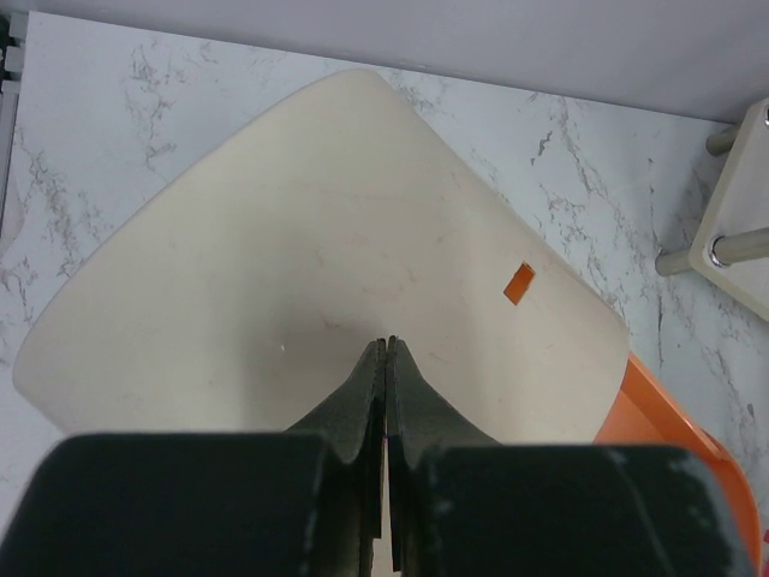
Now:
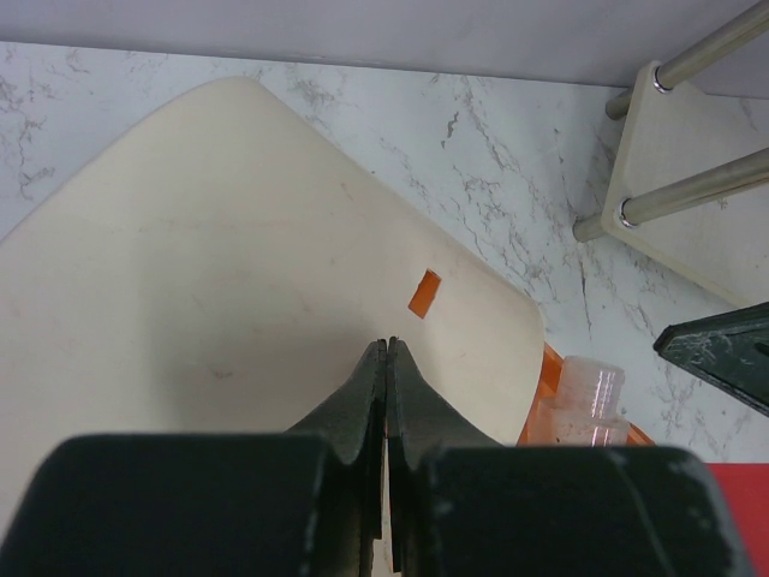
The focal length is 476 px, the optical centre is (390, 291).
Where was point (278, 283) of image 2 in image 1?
[387, 258]
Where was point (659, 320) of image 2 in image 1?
[738, 368]
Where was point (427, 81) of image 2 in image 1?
[524, 98]
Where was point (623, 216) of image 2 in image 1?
[713, 254]
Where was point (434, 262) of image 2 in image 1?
[529, 257]
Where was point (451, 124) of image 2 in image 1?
[543, 143]
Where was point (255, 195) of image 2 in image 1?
[375, 177]
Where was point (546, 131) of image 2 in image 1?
[639, 160]
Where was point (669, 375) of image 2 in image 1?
[744, 429]
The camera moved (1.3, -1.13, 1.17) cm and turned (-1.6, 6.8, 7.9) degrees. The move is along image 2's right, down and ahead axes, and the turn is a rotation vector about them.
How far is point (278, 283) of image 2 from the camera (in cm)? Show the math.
Match in image 1: (387, 258)
Lens distortion: small
Without the rotation = (387, 258) rotated by (1.6, -6.8, -7.9) degrees = (325, 249)
Parallax in x = 325 - 278 = 47 px
Pixels from centre = 325 - 390 = -65 px
Depth = (focal length * move right - pixels from centre * move ahead) / parallax = (476 * 1.3 - (-65) * 1.17) / 47 = (618.8 - (-76.05)) / 47 = 694.85 / 47 = 14.8 cm
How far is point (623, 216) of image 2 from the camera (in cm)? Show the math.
Match in image 1: (713, 254)
Lens distortion: small
Without the rotation = (713, 254) rotated by (1.6, -6.8, -7.9) degrees = (629, 206)
Parallax in y = 206 - 216 = -10 px
Pixels from centre = 206 - 291 = -85 px
Depth = (focal length * move down - pixels from centre * move ahead) / parallax = (476 * (-1.13) - (-85) * 1.17) / (-10) = (-537.88 - (-99.45)) / (-10) = -438.43 / (-10) = 43.8 cm
